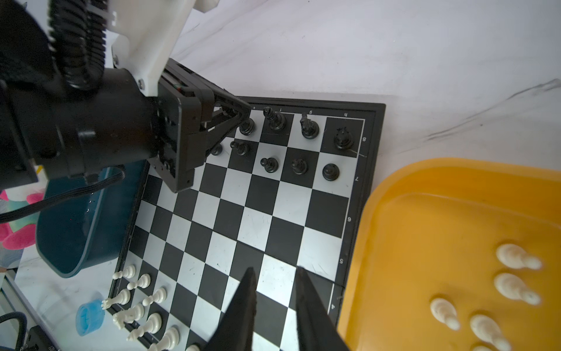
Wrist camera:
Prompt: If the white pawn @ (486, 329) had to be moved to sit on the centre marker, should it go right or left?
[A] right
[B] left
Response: [B]

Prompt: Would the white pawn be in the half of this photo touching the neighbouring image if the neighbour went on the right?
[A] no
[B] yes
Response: [B]

